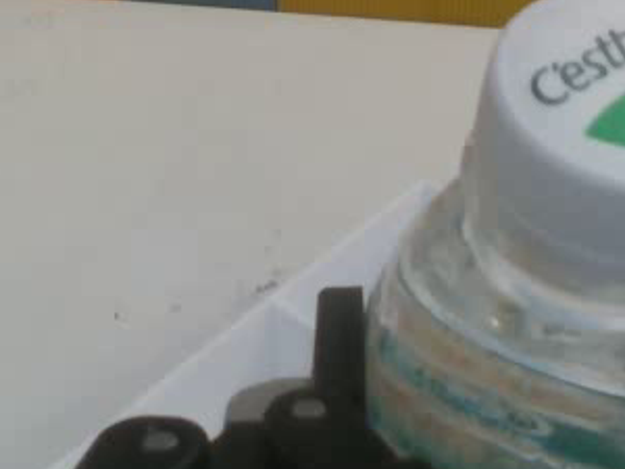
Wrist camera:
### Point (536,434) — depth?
14.7 cm

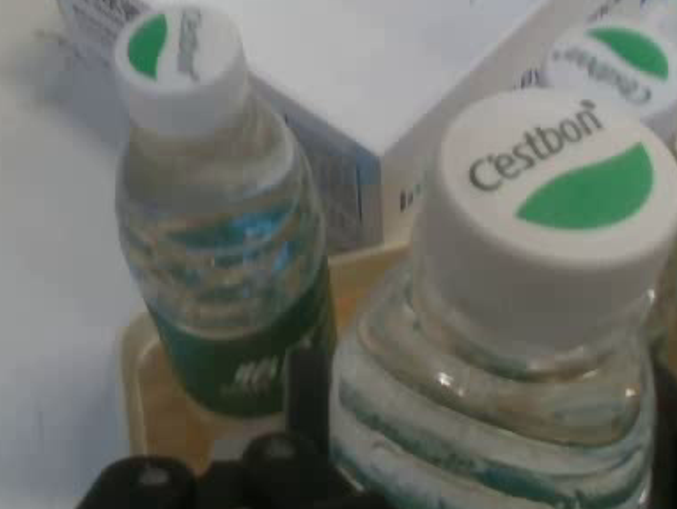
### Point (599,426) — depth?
14.7 cm

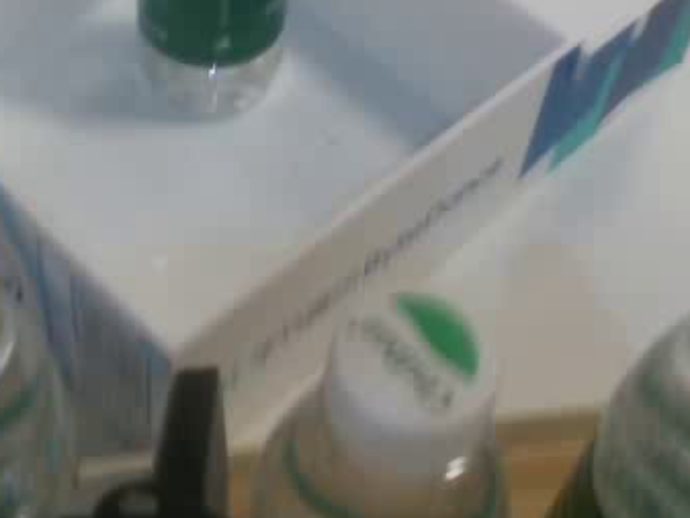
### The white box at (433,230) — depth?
45.0 cm

